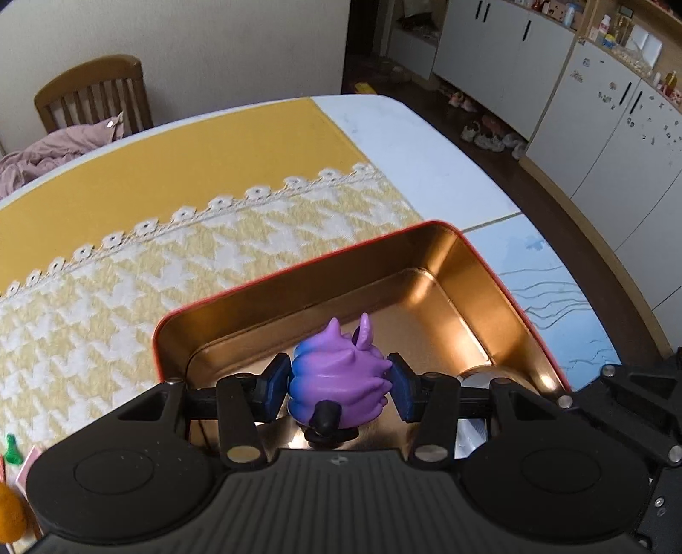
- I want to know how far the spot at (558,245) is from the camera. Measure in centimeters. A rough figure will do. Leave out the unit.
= 134
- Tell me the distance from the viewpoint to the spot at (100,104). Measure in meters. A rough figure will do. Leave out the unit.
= 0.64
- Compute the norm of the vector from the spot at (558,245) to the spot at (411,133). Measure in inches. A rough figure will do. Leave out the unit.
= 56
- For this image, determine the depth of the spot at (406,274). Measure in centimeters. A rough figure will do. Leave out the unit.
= 22
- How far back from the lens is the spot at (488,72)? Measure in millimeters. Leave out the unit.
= 1552
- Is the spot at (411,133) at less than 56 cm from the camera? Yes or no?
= yes
